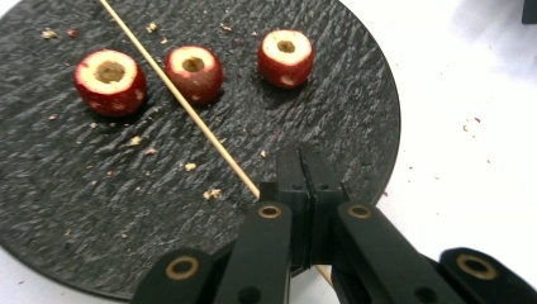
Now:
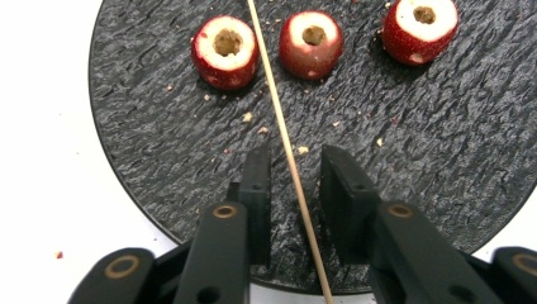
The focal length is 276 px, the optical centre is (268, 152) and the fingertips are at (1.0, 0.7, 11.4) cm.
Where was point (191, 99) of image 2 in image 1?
[76, 127]
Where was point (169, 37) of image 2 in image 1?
[56, 73]
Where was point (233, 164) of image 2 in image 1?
[117, 185]
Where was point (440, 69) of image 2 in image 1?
[311, 90]
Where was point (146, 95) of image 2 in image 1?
[23, 125]
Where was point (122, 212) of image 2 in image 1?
out of view
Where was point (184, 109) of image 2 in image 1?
[66, 137]
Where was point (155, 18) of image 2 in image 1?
[42, 56]
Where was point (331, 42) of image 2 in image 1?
[208, 69]
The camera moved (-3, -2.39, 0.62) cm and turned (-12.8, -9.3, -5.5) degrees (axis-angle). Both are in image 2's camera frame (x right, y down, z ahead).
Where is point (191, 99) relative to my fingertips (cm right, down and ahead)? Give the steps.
Same point in image 1: (76, 127)
Lens distortion: small
Corrected for the turn = (76, 127) rotated by (12.8, 9.3, 5.5) degrees = (134, 52)
Disparity in x = 134 − 191 = -57 px
Pixels from centre = 134 − 268 = -134 px
Depth = (focal length × move right − pixels from centre × move ahead) / disparity = (276 × (-3) − (-134) × 0.62) / (-57) = (-828 − (-83.08)) / (-57) = -744.92 / (-57) = 13.1 cm
Right of the camera = (x − centre x) × depth / focal length = (191 − 268) × 13.1 / 276 = -3.7 cm
Down from the camera = (y − centre y) × depth / focal length = (99 − 152) × 13.1 / 276 = -2.5 cm
Offset = (right, down, depth) − fingertips = (-3.7, -2.5, 13.1) − (1.0, 0.7, 11.4) = (-4.7, -3.2, 1.7) cm
Would closing now pinch that exact spot? no
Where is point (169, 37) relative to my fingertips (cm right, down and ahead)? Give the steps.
Same point in image 1: (56, 73)
Lens distortion: small
Corrected for the turn = (56, 73) rotated by (12.8, 9.3, 5.5) degrees = (115, -5)
Disparity in x = 115 − 169 = -54 px
Pixels from centre = 115 − 268 = -153 px
Depth = (focal length × move right − pixels from centre × move ahead) / disparity = (276 × (-3) − (-153) × 0.62) / (-54) = (-828 − (-94.86)) / (-54) = -733.14 / (-54) = 13.6 cm
Right of the camera = (x − centre x) × depth / focal length = (169 − 268) × 13.6 / 276 = -4.9 cm
Down from the camera = (y − centre y) × depth / focal length = (37 − 152) × 13.6 / 276 = -5.7 cm
Offset = (right, down, depth) − fingertips = (-4.9, -5.7, 13.6) − (1.0, 0.7, 11.4) = (-5.9, -6.4, 2.2) cm
Would closing now pinch that exact spot? no
